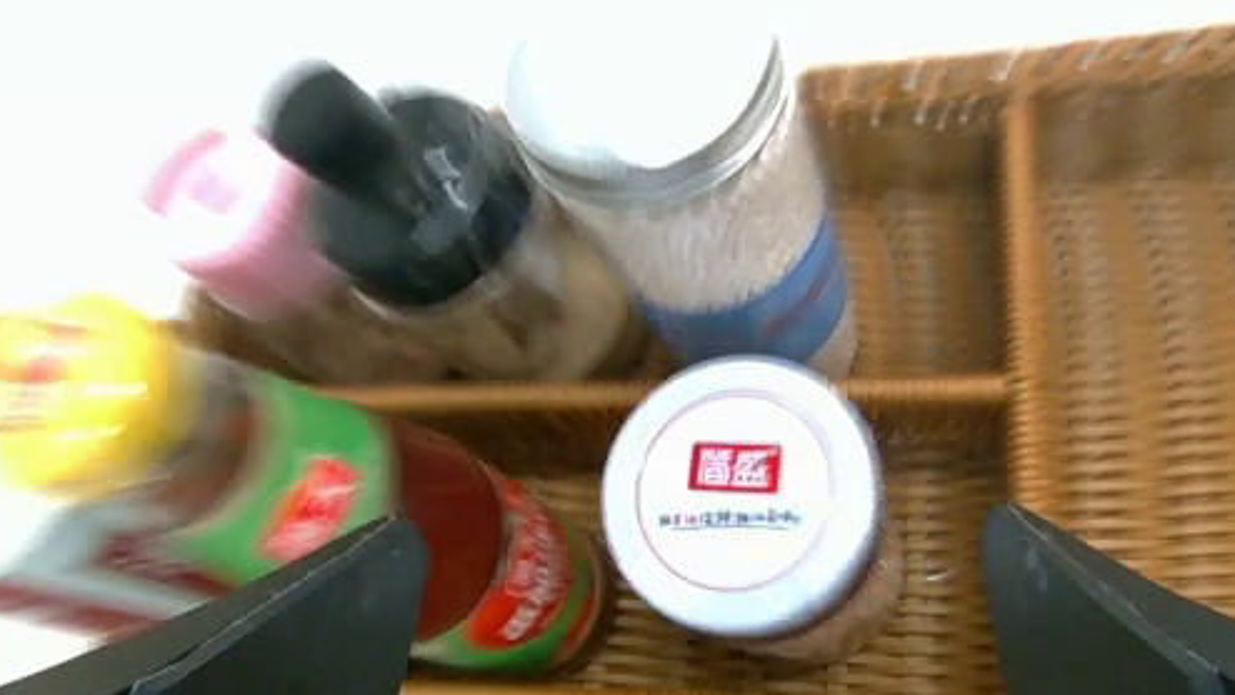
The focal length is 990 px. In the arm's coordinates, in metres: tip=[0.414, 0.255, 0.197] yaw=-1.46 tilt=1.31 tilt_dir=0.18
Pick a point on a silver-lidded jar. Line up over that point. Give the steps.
Silver-lidded jar: pixel (678, 176)
Spot straight below the gripper: (790, 623)
Offset right in the image ≈ -0.007 m
Offset up in the image ≈ 0.076 m
Image right, in the arm's axes = (cos(yaw), sin(yaw)) = (cos(-1.46), sin(-1.46)) = (0.111, -0.994)
Image up, in the arm's axes = (-sin(yaw), cos(yaw)) = (0.994, 0.111)
Move = offset right × image right + offset up × image up = -0.007 × (0.111, -0.994) + 0.076 × (0.994, 0.111) = (0.075, 0.015) m
New position = tip + move = (0.414, 0.255) + (0.075, 0.015) = (0.489, 0.270) m
Distance to move = √(0.075² + 0.015²) = 0.076 m
Lined up already (within 0.02 m)? 0.076 ≥ 0.02, so no
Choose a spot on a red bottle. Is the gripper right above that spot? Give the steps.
Red bottle: pixel (276, 501)
Spot straight below the gripper: (790, 623)
Offset right in the image ≈ -0.081 m
Offset up in the image ≈ 0.015 m
Image right, in the arm's axes = (cos(yaw), sin(yaw)) = (cos(-1.46), sin(-1.46)) = (0.111, -0.994)
Image up, in the arm's axes = (-sin(yaw), cos(yaw)) = (0.994, 0.111)
Move = offset right × image right + offset up × image up = -0.081 × (0.111, -0.994) + 0.015 × (0.994, 0.111) = (0.006, 0.082) m
New position = tip + move = (0.414, 0.255) + (0.006, 0.082) = (0.420, 0.337) m
Distance to move = √(0.006² + 0.082²) = 0.082 m
Lined up (within 0.02 m)? 0.082 ≥ 0.02, so no
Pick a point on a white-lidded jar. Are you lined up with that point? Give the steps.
White-lidded jar: pixel (746, 501)
Spot straight below the gripper: (790, 623)
Offset right in the image ≈ -0.007 m
Offset up in the image ≈ 0.026 m
Image right, in the arm's axes = (cos(yaw), sin(yaw)) = (cos(-1.46), sin(-1.46)) = (0.111, -0.994)
Image up, in the arm's axes = (-sin(yaw), cos(yaw)) = (0.994, 0.111)
Move = offset right × image right + offset up × image up = -0.007 × (0.111, -0.994) + 0.026 × (0.994, 0.111) = (0.025, 0.010) m
New position = tip + move = (0.414, 0.255) + (0.025, 0.010) = (0.439, 0.265) m
Distance to move = √(0.025² + 0.010²) = 0.027 m
Lined up (within 0.02 m)? 0.027 ≥ 0.02, so no
